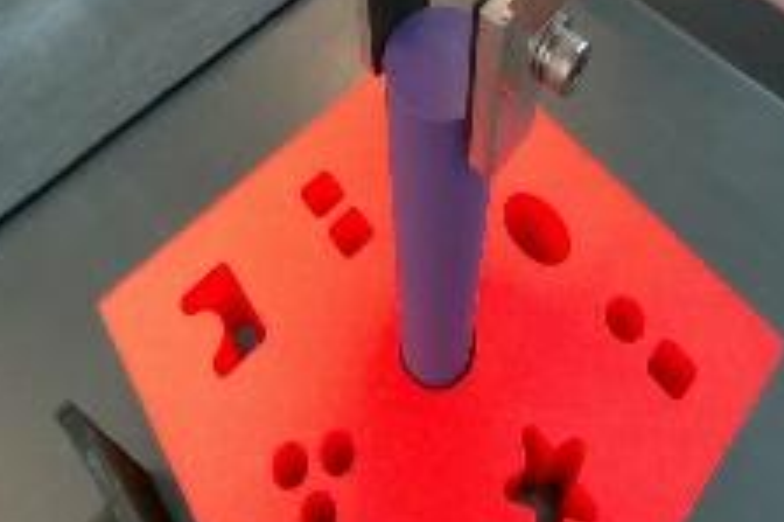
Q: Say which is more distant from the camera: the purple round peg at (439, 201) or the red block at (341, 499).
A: The red block
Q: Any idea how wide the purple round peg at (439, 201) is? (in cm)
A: 3 cm
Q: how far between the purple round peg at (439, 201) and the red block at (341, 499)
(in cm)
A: 12 cm
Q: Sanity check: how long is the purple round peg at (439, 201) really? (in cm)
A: 13 cm
